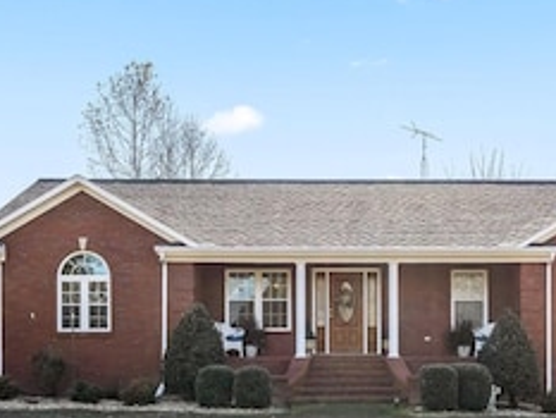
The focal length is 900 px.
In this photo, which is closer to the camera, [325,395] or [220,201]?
[325,395]

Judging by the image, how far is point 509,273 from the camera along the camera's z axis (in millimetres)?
22081

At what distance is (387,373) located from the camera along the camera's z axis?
20.9 m

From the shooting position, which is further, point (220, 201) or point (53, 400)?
point (220, 201)

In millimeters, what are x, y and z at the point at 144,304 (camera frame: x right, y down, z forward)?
(-3161, 2325, 21776)

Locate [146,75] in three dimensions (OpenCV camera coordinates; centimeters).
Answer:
(-568, -576, 4159)

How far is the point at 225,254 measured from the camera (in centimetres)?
2189

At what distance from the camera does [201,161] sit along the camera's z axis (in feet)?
140

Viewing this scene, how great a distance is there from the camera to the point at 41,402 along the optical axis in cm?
1970

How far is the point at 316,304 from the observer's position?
2317 cm

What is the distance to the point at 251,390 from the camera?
18041mm

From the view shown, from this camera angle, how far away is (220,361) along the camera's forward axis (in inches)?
788

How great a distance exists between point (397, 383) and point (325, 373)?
1970mm

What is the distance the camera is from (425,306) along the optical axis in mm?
22292

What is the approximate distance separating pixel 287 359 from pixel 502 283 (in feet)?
18.8

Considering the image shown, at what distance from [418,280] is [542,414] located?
5646 mm

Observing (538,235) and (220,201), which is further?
(220,201)

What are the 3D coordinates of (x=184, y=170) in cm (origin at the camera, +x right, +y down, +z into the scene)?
(-413, -162, 4195)

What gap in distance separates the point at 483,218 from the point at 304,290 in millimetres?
5133

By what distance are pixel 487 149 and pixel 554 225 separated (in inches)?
1048

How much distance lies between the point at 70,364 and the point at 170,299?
111 inches
